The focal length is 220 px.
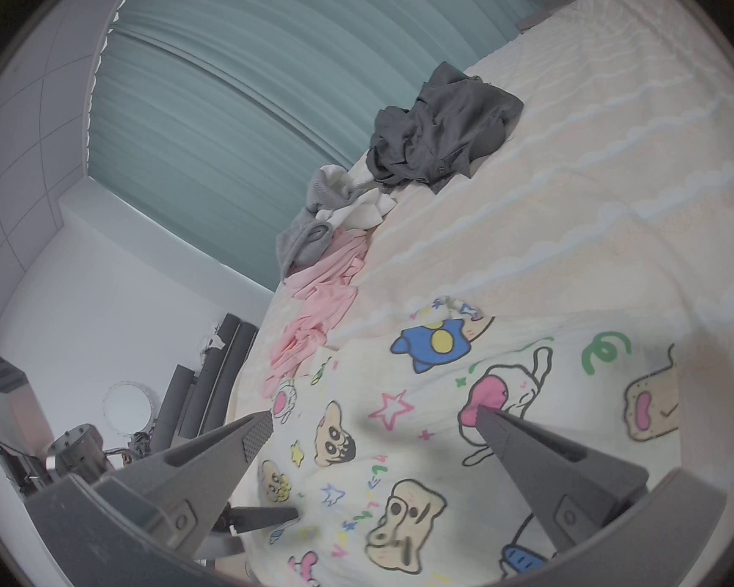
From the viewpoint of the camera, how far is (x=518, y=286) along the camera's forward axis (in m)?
0.130

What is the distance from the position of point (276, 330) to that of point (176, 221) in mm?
2102

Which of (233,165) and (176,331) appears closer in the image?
(233,165)

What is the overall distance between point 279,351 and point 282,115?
1432mm

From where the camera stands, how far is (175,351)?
1536 millimetres

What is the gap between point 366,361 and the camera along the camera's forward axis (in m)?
0.131

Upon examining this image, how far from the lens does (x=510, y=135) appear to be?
0.216 meters

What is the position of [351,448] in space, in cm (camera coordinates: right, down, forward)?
(-0.9, 9.3, 11.4)

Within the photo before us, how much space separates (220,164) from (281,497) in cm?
190.8

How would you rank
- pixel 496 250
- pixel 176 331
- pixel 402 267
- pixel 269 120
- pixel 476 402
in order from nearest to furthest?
pixel 476 402
pixel 496 250
pixel 402 267
pixel 269 120
pixel 176 331

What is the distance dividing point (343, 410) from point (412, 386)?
4.6cm

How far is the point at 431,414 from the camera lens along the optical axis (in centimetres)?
9.7

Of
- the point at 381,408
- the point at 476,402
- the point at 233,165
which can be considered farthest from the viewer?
the point at 233,165

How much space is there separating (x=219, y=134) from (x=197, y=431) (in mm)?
2258

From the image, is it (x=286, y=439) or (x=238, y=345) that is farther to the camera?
(x=238, y=345)

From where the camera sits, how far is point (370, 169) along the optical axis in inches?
14.40

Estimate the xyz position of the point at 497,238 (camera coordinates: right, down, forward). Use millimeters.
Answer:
(109, -47, 164)

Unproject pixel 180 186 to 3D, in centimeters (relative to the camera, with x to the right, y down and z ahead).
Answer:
(-155.5, -92.1, 139.1)

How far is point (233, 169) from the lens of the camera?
133.3 centimetres

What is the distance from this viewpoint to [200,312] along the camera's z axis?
1.771m

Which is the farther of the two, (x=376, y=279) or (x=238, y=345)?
(x=238, y=345)

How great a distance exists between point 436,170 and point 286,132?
135.6 centimetres

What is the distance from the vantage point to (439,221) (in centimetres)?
24.3
